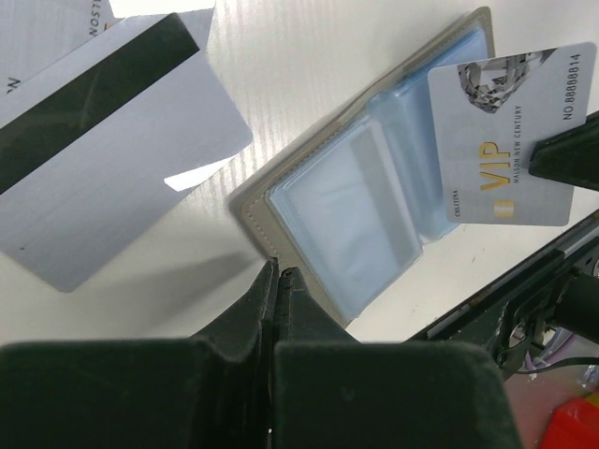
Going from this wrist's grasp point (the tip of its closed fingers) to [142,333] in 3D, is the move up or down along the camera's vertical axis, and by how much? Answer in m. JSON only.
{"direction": "down", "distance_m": 0.022}

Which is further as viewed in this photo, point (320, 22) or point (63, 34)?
point (320, 22)

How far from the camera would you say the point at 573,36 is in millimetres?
251

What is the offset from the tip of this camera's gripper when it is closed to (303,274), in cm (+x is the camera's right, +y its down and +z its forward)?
(0.7, 0.3, 2.6)

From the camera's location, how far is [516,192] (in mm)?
166

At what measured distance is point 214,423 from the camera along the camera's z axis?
0.047 m

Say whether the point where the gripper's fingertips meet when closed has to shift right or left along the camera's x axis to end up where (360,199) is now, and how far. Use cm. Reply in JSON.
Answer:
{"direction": "right", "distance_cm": 3.4}

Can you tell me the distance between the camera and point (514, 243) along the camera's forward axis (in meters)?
0.304

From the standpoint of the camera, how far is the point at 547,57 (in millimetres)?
128

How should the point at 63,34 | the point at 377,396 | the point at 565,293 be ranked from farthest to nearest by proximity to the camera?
1. the point at 565,293
2. the point at 63,34
3. the point at 377,396

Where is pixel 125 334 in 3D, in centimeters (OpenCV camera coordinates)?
(-6.7, 4.0, 13.9)

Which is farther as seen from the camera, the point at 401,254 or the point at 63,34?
the point at 401,254

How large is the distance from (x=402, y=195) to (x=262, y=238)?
0.078 metres

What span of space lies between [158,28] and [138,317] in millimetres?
102

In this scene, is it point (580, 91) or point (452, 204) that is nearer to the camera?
point (580, 91)

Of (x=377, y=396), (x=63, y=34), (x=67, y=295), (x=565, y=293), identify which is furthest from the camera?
(x=565, y=293)

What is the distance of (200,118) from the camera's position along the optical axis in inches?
5.04

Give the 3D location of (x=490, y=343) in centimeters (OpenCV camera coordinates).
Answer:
(18.1, 11.0, 34.9)

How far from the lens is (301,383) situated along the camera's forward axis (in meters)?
0.032

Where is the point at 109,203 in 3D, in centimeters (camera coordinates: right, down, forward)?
(-6.4, -0.8, 12.0)

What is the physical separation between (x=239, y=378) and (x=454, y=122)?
0.502 ft

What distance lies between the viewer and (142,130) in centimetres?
11.9

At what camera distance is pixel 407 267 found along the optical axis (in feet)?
0.695

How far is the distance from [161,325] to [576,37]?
0.321 meters

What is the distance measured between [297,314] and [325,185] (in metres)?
0.078

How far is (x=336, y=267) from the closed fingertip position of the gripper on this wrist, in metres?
0.040

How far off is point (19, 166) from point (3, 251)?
0.026 meters
